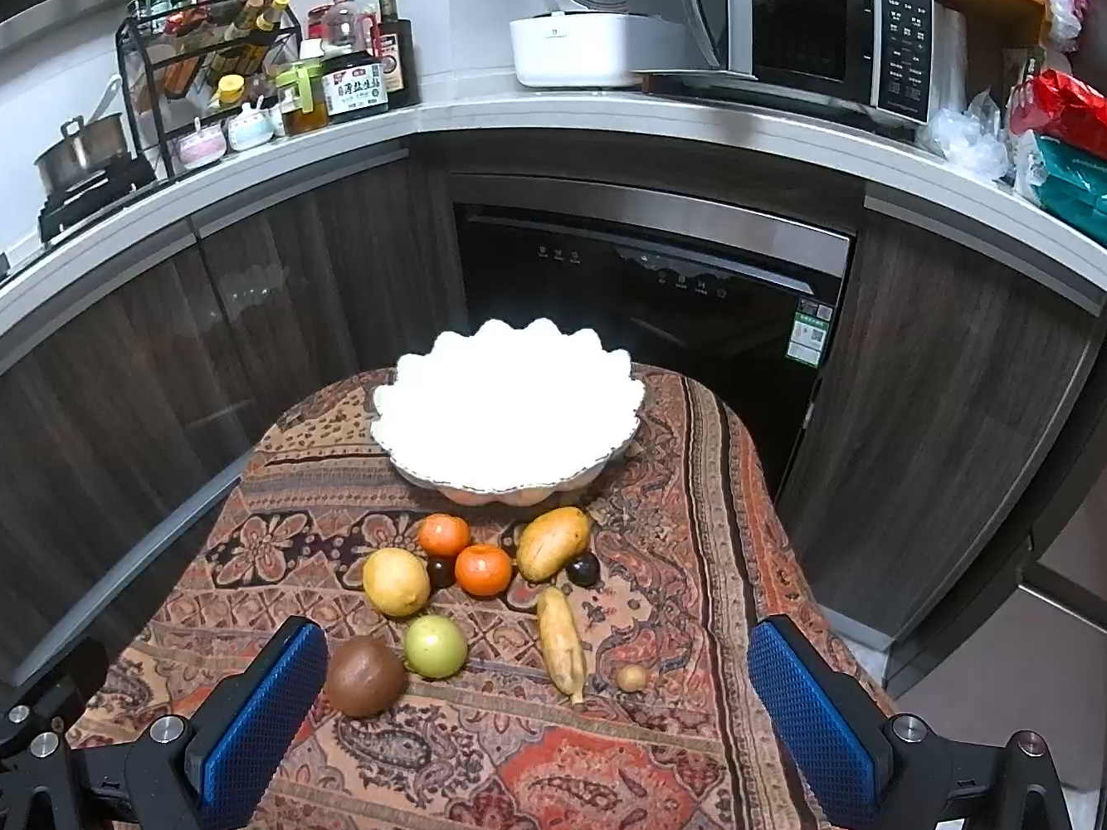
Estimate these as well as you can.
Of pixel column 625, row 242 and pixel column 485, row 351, pixel column 625, row 242 is higher.
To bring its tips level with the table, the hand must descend 25.2 cm.
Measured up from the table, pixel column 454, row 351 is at 5.6 cm.
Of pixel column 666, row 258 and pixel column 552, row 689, pixel column 666, row 258 is higher.
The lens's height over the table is 36.7 cm.
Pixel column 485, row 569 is 2.9 cm above the table.
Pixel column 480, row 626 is 0.0 cm above the table.
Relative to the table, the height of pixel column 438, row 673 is 1.6 cm.
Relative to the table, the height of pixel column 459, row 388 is 2.5 cm.
